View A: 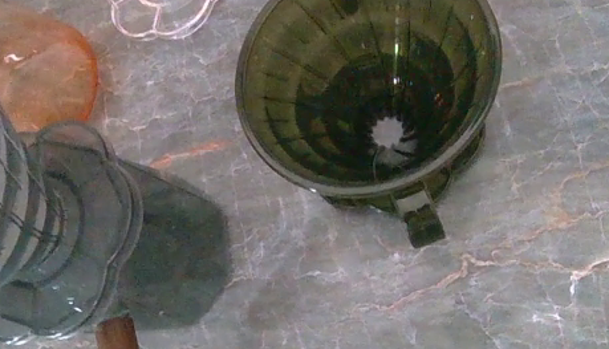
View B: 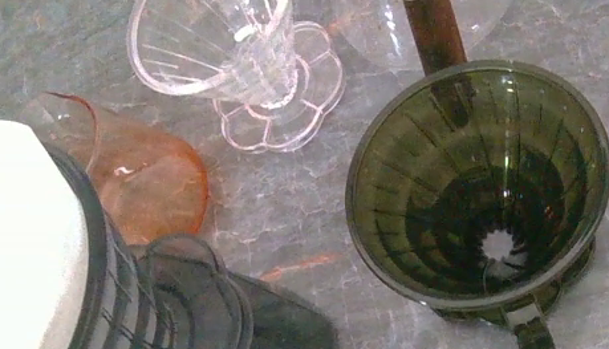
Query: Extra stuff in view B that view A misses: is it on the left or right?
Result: Left.
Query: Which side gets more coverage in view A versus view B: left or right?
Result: Right.
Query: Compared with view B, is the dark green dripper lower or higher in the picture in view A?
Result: Higher.
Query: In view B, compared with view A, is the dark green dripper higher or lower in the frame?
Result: Lower.
